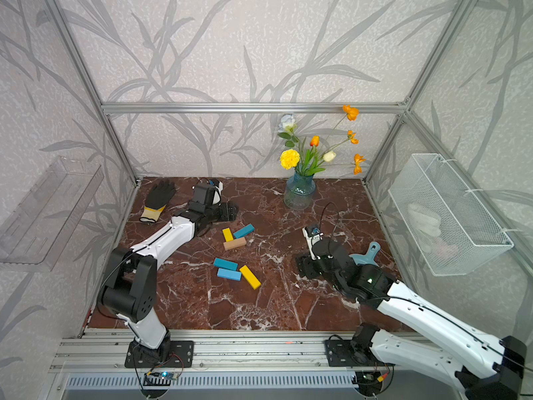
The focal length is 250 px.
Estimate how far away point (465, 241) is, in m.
0.602
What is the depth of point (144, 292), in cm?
46.4
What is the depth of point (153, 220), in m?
1.062
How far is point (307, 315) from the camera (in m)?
0.826
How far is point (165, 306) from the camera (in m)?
0.848
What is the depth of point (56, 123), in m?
0.765
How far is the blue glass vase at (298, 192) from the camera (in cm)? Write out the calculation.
True size ≈ 11.2 cm
Endpoints: (285, 189), (312, 195)
Size in pixels = sqrt((312 - 285)^2 + (195 - 189)^2) = 28 px
Depth = focal length * true size / size in pixels = 250 * 11.2 / 28 = 100.0 cm
